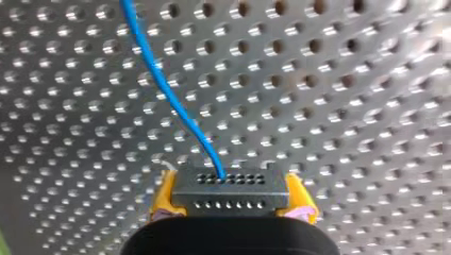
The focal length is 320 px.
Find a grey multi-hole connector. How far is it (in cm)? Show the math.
Pixel: (249, 193)
Edges: (172, 189), (286, 189)
Size in the image = 286 - 172 = 114 px
Physical size ≈ 3.7 cm
Depth = focal length × physical size / size in the image = 320 × 3.7 / 114 = 10.4 cm
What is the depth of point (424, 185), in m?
0.20
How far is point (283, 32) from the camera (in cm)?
17.2
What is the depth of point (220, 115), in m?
0.21
